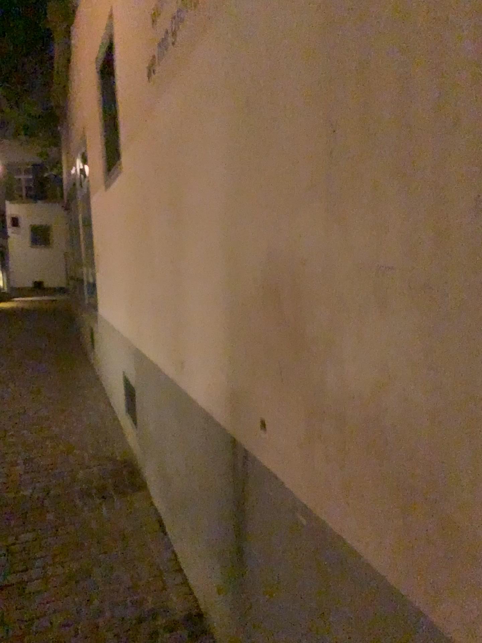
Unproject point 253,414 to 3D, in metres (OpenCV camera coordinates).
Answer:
(0.04, 0.29, 1.56)

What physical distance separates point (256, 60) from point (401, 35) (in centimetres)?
64

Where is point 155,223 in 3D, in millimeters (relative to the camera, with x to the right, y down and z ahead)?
(-434, -468, 2773)

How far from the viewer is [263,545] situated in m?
1.53

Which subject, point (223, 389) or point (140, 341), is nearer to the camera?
point (223, 389)

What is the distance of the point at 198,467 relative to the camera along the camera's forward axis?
2.24 meters

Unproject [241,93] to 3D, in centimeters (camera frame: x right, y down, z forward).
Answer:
(0, -62, 150)

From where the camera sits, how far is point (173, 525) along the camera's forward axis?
9.31 ft

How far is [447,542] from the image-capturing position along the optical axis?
2.56 feet

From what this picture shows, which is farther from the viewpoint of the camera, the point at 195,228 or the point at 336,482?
the point at 195,228

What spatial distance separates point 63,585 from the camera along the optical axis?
249cm

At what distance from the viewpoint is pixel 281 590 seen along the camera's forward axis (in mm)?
1419

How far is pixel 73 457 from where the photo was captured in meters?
4.08

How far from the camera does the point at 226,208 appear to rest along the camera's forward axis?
5.49ft

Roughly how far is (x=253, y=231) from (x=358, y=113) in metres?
0.57

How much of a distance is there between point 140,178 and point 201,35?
138 cm

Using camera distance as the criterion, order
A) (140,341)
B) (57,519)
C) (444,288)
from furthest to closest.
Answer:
1. (140,341)
2. (57,519)
3. (444,288)

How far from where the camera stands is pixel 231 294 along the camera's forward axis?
168 cm

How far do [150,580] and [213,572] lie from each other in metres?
0.55

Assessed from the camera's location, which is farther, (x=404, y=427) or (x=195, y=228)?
(x=195, y=228)

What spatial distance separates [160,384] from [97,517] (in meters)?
0.95

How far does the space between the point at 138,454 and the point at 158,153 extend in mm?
2312

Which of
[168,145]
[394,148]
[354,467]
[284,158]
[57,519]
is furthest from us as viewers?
[57,519]
